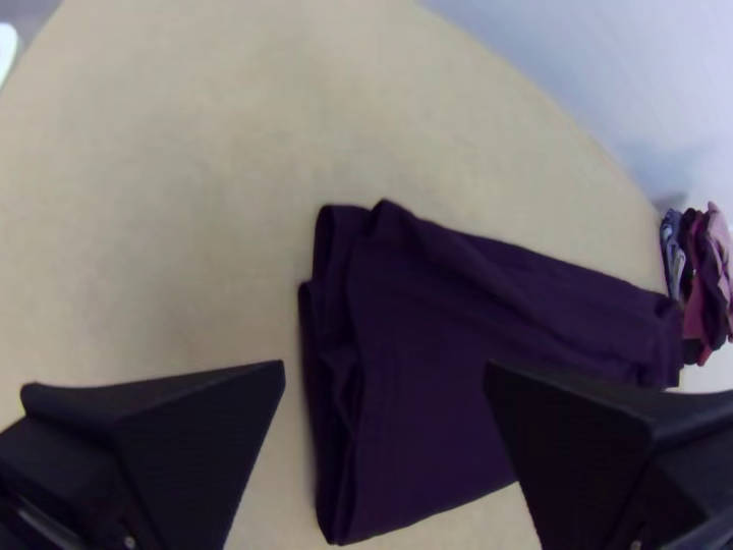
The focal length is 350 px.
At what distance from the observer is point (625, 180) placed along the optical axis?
18.00 inches

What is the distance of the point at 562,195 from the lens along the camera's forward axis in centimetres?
31.8

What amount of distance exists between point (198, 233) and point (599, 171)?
47.9 centimetres

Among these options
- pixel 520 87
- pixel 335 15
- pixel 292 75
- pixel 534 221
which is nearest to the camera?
pixel 292 75

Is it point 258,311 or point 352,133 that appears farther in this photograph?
point 352,133

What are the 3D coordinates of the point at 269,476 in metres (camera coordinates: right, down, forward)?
(-0.050, 0.101, 0.151)

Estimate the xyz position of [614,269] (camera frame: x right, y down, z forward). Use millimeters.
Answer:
(317, -9, 370)

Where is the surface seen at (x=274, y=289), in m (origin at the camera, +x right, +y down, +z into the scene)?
(-0.045, 0.007, 0.168)

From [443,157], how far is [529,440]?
204 mm

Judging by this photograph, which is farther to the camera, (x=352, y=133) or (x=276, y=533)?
(x=352, y=133)

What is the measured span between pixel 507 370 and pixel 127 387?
9.4 centimetres

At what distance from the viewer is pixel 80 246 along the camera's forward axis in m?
0.123

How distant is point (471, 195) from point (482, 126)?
0.072m

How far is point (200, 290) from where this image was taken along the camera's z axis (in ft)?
0.493

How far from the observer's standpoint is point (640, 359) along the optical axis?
34.7 centimetres

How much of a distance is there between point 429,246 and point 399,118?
0.304ft

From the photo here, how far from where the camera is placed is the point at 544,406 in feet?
0.234

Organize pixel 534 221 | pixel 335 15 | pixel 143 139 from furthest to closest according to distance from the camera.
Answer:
pixel 534 221 > pixel 335 15 > pixel 143 139

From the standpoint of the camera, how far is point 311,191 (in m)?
0.184

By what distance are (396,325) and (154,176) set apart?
15.2cm

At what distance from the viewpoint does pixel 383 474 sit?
17.8 centimetres

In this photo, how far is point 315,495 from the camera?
0.527 ft

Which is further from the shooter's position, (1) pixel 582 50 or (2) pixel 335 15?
(1) pixel 582 50
